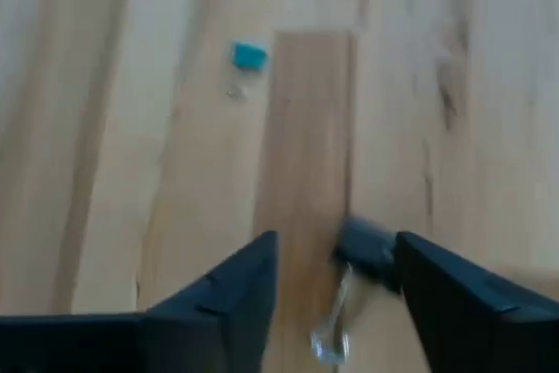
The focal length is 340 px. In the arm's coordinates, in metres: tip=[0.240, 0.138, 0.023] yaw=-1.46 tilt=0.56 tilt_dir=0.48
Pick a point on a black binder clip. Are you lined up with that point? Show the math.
Black binder clip: pixel (364, 247)
Spot straight below the gripper: (350, 243)
Error right in the image ≈ 0.005 m
Error up in the image ≈ -0.001 m
Image right, in the arm's axes = (cos(yaw), sin(yaw)) = (cos(-1.46), sin(-1.46)) = (0.111, -0.994)
Image up, in the arm's axes = (-sin(yaw), cos(yaw)) = (0.994, 0.111)
Move = error right × image right + error up × image up = 0.005 × (0.111, -0.994) + (-0.001) × (0.994, 0.111) = (0.000, -0.005) m
New position = tip + move = (0.240, 0.138) + (0.000, -0.005) = (0.240, 0.133) m
Distance to move = √(0.000² + (-0.005)²) = 0.005 m
Lined up (within 0.02 m)? 0.005 < 0.02, so yes
